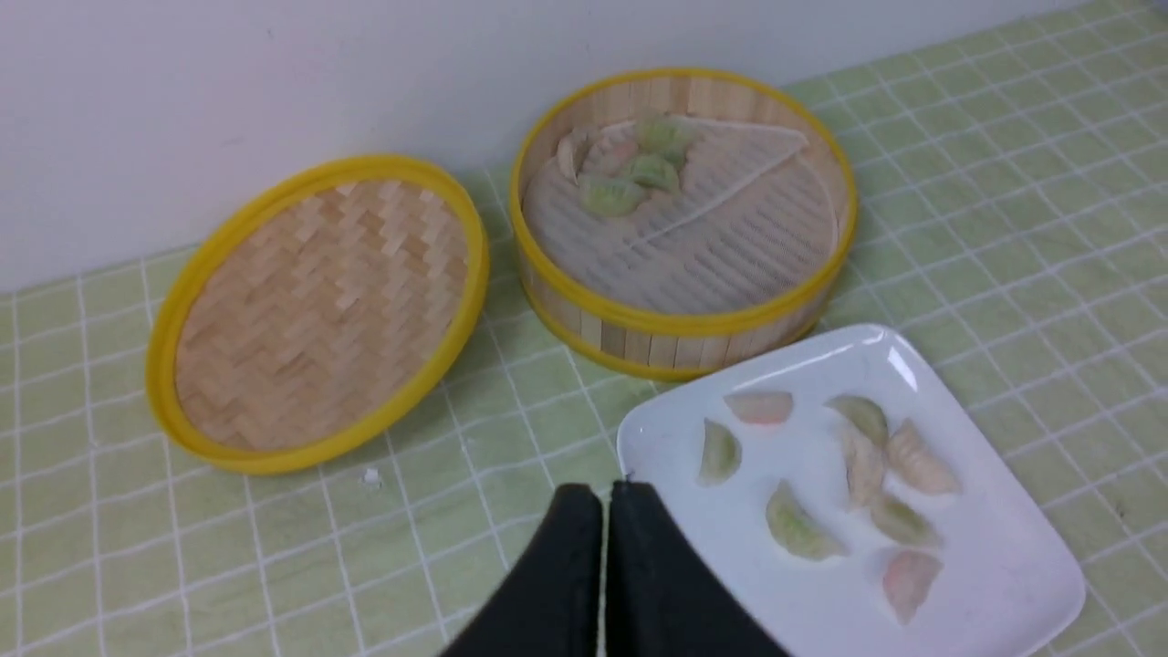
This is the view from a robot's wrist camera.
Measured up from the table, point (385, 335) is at 36 mm.
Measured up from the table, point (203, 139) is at 94 mm.
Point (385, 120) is 71 mm above the table.
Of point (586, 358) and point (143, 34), point (143, 34) is higher.
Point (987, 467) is 15 mm above the table.
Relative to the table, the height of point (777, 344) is 19 mm.
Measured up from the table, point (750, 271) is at 25 mm.
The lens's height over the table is 514 mm.
